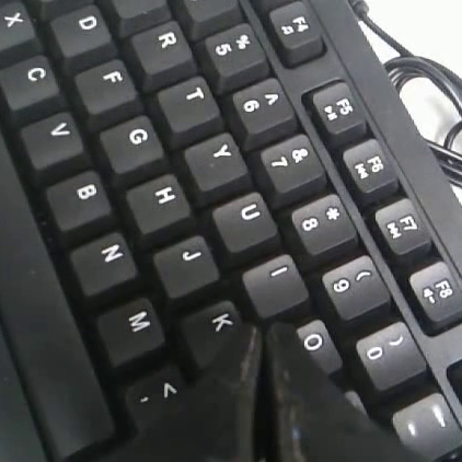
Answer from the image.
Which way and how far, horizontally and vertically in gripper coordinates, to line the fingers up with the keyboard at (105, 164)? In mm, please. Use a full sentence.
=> The alignment correction needed for the keyboard at (105, 164) in the gripper frame is 42 millimeters to the left and 42 millimeters up.
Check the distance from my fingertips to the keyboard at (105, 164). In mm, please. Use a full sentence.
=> The Euclidean distance from the gripper fingertips to the keyboard at (105, 164) is 74 millimeters.
